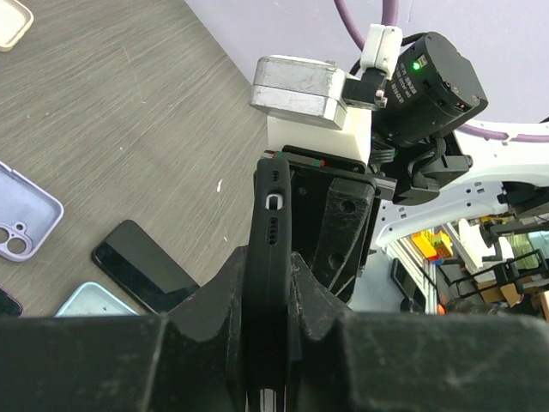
measured depth of pixel [329, 75] ... 16.0 cm
pixel [458, 196] distance from lens ... 48.9 cm
estimated depth of pixel [99, 87] ... 49.1 cm
depth at pixel [406, 209] ... 54.1 cm
pixel [515, 38] vs pixel [372, 197] farther ... pixel [515, 38]
